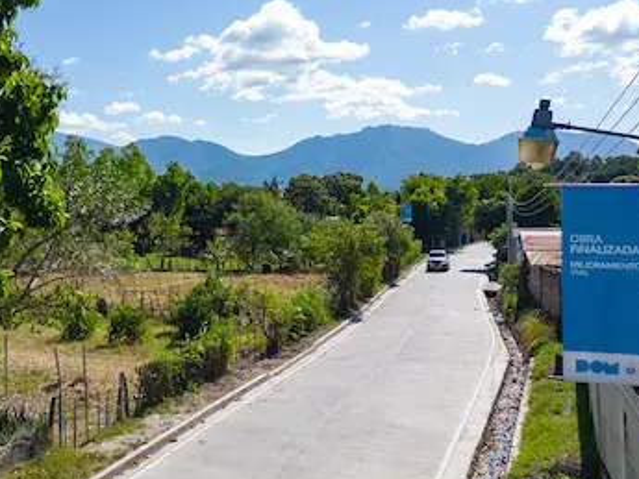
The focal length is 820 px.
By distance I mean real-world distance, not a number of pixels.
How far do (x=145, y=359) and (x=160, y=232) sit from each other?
39.1 metres

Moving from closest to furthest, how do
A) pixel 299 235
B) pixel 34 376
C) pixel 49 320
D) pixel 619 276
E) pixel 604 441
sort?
pixel 619 276
pixel 604 441
pixel 49 320
pixel 34 376
pixel 299 235

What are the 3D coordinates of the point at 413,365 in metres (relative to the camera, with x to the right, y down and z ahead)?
(2.57, 3.46, 23.45)

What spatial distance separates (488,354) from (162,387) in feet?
38.1

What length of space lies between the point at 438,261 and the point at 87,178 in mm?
46418

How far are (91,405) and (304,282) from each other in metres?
29.8

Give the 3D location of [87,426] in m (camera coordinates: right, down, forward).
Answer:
(-4.32, 3.47, 15.30)

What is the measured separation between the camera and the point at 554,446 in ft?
46.4

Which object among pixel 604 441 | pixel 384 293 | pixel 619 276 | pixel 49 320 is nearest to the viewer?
pixel 619 276

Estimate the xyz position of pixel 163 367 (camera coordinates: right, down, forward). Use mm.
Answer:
(-3379, 2749, 17816)

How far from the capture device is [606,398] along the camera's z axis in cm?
1215

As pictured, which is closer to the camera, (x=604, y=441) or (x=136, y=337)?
(x=604, y=441)

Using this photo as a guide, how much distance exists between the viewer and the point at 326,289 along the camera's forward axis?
33.4m

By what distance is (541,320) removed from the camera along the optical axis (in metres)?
27.6

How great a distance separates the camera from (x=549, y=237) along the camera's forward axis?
148 ft

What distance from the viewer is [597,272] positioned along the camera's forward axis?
7.70 metres

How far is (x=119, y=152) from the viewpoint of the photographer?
18.9m

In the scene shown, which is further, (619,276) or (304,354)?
(304,354)

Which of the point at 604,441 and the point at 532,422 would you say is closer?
the point at 604,441

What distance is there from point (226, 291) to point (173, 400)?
11.0 m

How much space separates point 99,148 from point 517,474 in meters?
10.5

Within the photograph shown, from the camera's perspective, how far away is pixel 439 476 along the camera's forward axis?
45.2 ft

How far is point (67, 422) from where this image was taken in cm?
1584
